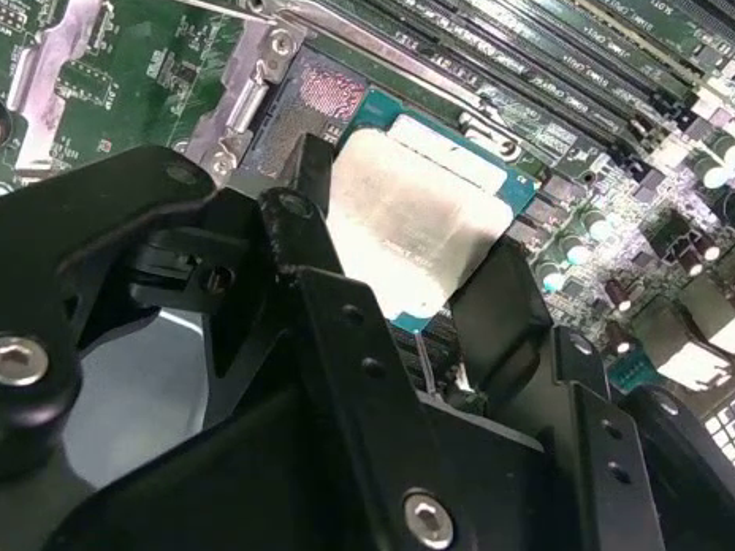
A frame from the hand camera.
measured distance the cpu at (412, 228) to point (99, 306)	3 inches.
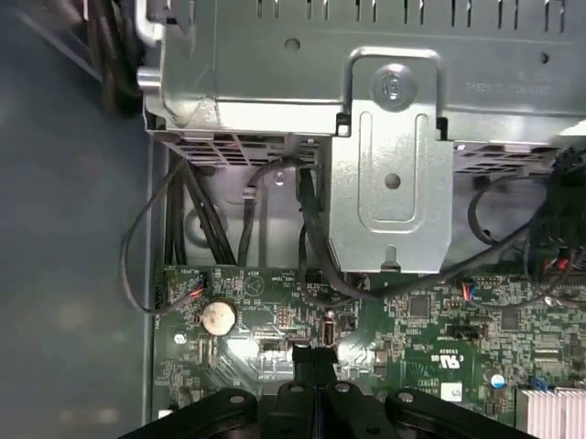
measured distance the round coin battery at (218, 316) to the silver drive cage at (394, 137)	6 inches.
